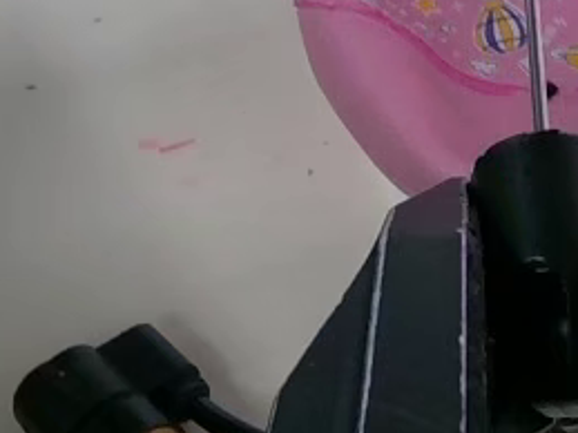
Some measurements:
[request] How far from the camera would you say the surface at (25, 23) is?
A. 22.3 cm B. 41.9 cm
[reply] B. 41.9 cm
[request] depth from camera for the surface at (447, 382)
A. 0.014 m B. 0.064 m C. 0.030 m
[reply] B. 0.064 m
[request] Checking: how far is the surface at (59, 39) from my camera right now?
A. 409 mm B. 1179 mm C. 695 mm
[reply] A. 409 mm
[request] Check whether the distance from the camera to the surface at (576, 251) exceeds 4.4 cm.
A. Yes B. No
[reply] A. Yes
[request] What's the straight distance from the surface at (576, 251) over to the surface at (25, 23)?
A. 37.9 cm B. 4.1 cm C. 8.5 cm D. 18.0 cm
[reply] A. 37.9 cm
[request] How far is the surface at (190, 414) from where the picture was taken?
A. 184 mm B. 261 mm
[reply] B. 261 mm
